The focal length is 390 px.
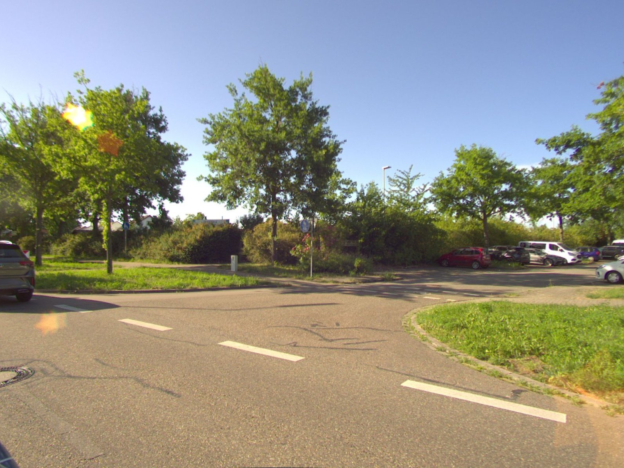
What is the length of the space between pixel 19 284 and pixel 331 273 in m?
14.9

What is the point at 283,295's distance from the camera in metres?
12.5

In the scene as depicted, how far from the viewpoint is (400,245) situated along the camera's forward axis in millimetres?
28955

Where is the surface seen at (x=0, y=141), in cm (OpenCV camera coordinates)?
(-1672, -480, 1964)

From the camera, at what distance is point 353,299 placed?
11801 mm

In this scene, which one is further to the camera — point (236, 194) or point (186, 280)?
point (236, 194)

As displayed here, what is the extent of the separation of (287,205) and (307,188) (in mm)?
1871

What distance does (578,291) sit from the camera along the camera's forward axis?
14046 millimetres

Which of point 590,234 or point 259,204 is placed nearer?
point 259,204

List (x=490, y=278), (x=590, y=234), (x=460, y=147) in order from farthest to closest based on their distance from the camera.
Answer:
(x=590, y=234) > (x=460, y=147) > (x=490, y=278)

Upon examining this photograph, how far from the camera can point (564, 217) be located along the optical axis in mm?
44510

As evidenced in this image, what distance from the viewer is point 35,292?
8397 millimetres

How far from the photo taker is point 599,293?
13.1m

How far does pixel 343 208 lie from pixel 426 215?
12.3m

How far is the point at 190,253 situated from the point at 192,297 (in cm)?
1458

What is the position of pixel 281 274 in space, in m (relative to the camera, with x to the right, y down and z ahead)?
(-1.59, 2.02, 19.79)

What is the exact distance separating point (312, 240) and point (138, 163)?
377 inches

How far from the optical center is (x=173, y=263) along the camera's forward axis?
25542 millimetres

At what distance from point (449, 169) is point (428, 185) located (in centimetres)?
369

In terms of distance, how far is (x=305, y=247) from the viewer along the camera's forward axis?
21.3 meters

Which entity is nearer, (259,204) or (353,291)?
(353,291)

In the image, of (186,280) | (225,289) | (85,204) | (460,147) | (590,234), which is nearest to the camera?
(225,289)

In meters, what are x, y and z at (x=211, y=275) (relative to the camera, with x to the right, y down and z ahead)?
(-4.63, 1.84, 17.58)
